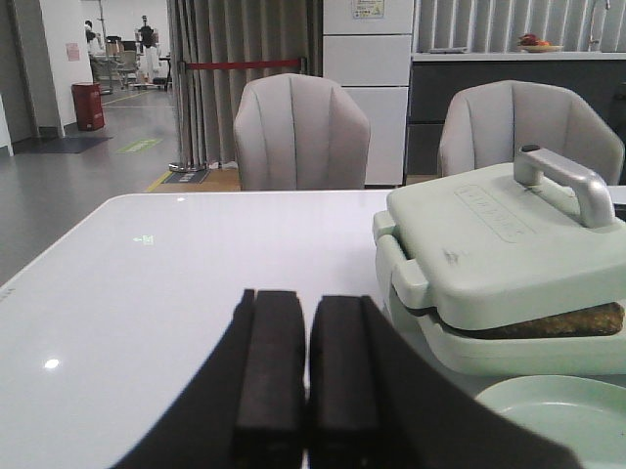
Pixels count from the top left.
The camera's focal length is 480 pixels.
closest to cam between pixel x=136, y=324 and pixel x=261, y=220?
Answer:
pixel x=136, y=324
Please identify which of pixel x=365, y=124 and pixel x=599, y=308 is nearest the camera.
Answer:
pixel x=599, y=308
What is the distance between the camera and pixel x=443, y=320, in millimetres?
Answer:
377
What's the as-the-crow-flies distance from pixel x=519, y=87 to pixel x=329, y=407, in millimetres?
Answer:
1494
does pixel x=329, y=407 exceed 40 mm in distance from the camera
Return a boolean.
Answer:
true
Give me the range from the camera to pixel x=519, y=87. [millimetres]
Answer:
1393
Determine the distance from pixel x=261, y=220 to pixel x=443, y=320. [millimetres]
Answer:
445
